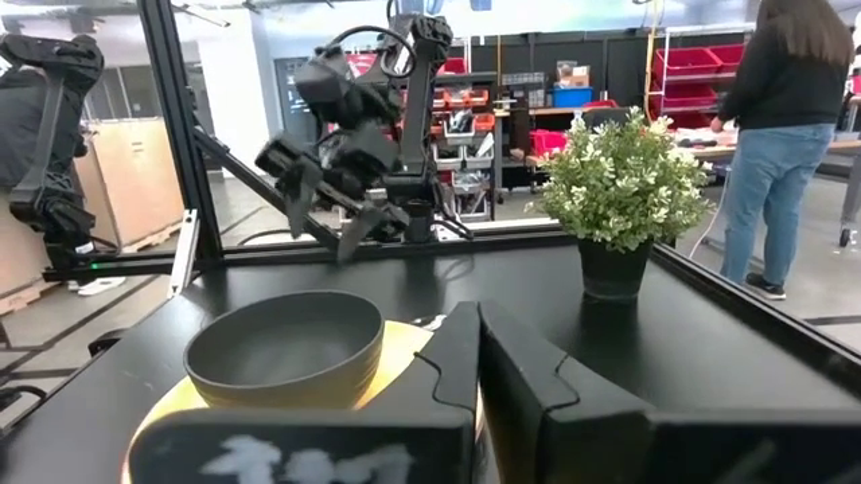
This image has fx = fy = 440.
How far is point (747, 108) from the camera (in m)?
1.852
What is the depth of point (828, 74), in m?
1.706
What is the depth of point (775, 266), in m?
2.181
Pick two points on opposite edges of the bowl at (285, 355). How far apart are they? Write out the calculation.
Actual size ≈ 14.5 cm
Opposite edges: (186, 350), (381, 350)
Size in pixels = 381 - 186 = 195 px
